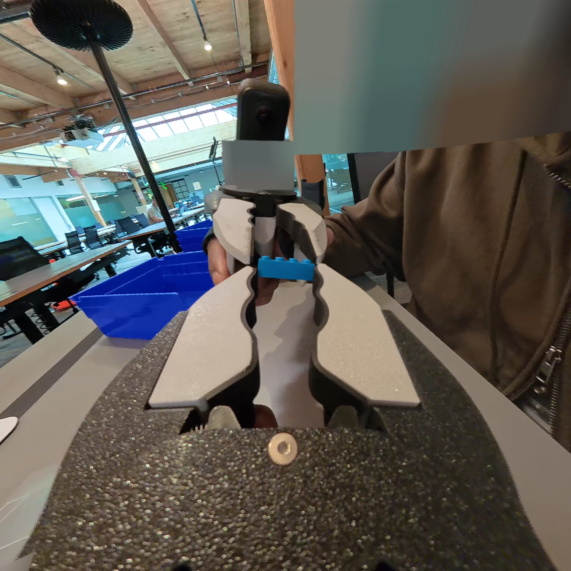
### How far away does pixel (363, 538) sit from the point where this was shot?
Approximately 1.5 in.

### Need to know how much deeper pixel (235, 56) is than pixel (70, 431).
Approximately 180.0 in.

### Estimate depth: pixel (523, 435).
Approximately 7.2 in.

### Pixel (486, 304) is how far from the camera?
Approximately 9.9 in.

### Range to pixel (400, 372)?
Approximately 2.7 in.

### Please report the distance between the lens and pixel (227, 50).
Approximately 181.4 in.

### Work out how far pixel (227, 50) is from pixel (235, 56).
Approximately 11.5 in.

